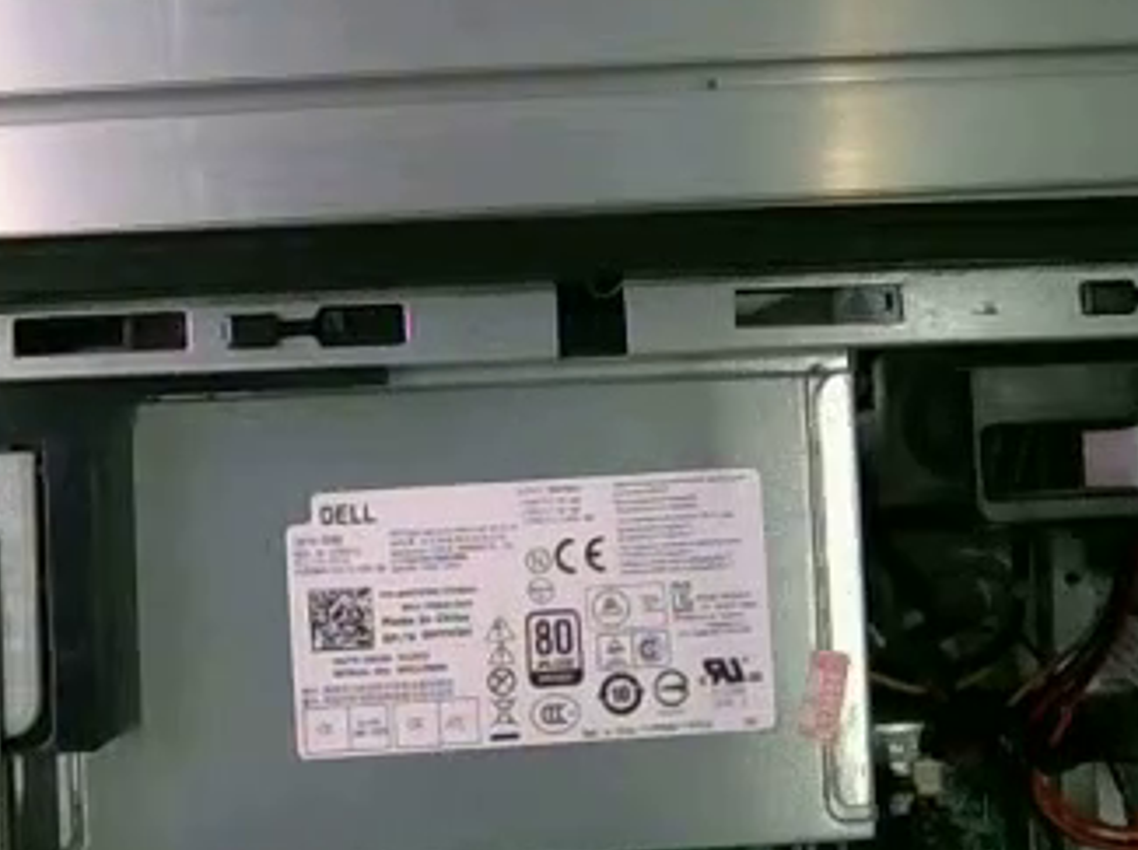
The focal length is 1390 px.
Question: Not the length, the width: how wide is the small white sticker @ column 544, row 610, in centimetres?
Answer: 4.2

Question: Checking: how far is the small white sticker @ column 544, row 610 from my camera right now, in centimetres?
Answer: 22.3

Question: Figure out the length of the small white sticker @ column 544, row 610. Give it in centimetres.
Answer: 7.7

